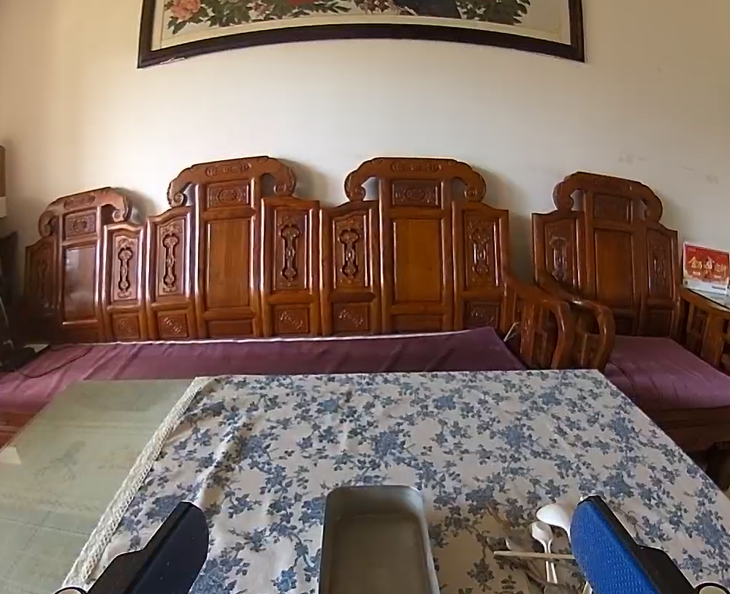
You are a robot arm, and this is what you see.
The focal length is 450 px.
point-to-point distance point (63, 71)–point (354, 515) (feet) = 7.2
point (63, 71) depth estimate (feet) = 5.1
point (436, 472) to point (115, 283) dist (feet) = 5.2
which nearer point (354, 515) vs point (456, 321) = point (354, 515)
real distance point (297, 123) to point (559, 208) (feet) = 3.5
